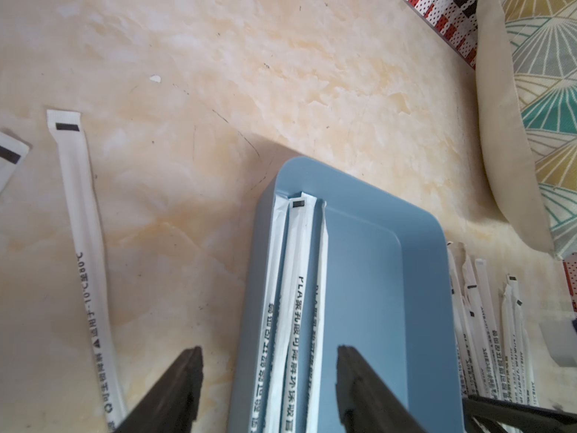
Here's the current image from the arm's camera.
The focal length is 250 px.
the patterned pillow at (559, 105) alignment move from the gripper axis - 35 centimetres to the right, 7 centimetres up
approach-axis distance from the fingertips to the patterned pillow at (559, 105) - 26 centimetres
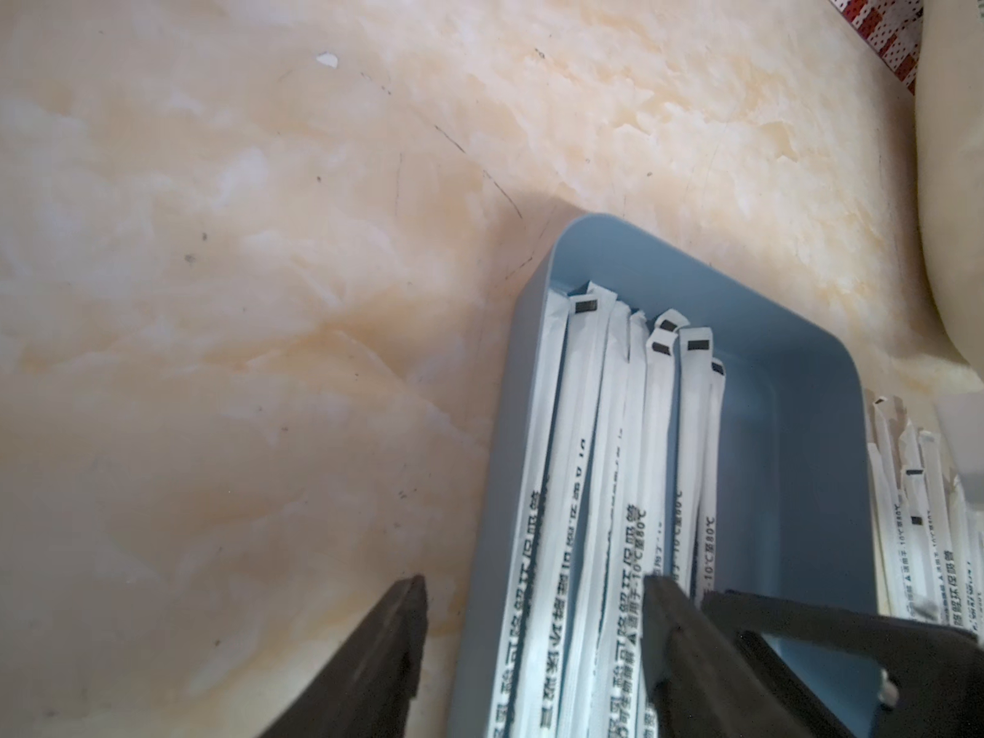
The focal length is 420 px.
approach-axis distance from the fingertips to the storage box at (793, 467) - 11 centimetres
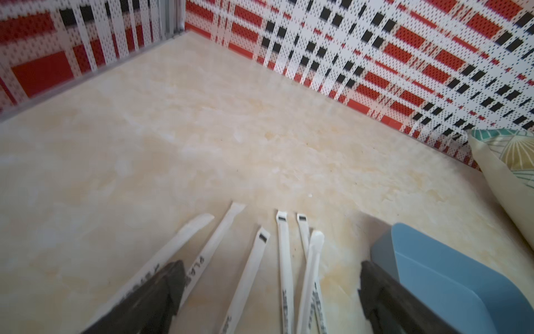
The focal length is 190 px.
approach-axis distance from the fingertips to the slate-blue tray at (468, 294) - 8 centimetres
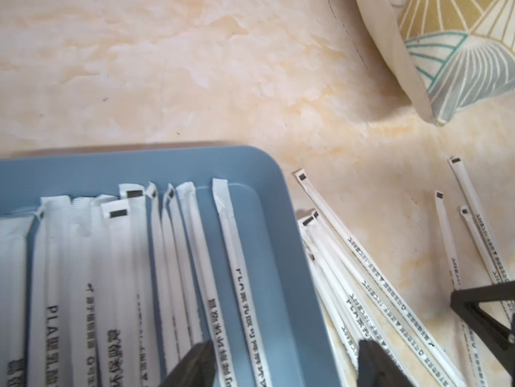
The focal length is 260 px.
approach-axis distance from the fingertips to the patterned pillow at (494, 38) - 17 centimetres
